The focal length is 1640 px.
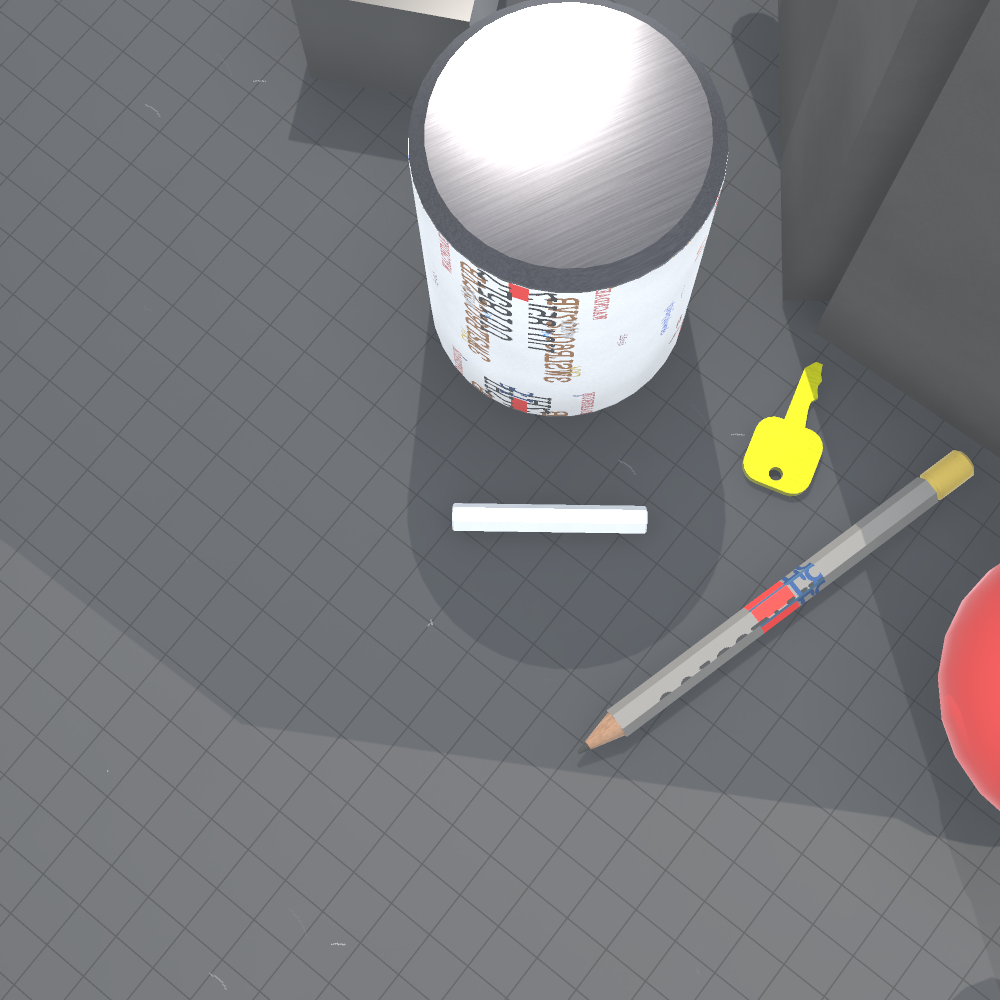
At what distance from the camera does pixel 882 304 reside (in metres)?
0.434

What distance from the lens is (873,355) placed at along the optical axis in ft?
1.528

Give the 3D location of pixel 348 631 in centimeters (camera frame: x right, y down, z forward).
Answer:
(-4.3, 3.7, 46.1)

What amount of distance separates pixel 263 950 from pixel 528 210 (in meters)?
0.211

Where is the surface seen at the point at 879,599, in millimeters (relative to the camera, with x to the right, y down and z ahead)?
(107, 28, 461)

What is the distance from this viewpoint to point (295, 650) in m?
0.460

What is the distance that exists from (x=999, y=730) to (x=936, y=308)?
0.350 feet

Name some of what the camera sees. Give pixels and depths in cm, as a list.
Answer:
- can (564, 199): 37.1 cm
- pencil (781, 599): 45.3 cm

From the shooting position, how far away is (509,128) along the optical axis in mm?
375

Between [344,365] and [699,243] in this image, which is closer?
[699,243]

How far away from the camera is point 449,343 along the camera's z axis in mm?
457

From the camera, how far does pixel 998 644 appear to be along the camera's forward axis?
1.303ft

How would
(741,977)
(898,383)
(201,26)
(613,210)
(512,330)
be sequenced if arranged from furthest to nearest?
(201,26), (898,383), (741,977), (512,330), (613,210)

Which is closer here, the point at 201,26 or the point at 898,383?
the point at 898,383

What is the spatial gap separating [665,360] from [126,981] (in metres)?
0.226

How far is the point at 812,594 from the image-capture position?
1.496ft

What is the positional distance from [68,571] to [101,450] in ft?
0.119

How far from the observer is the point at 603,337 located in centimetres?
40.5
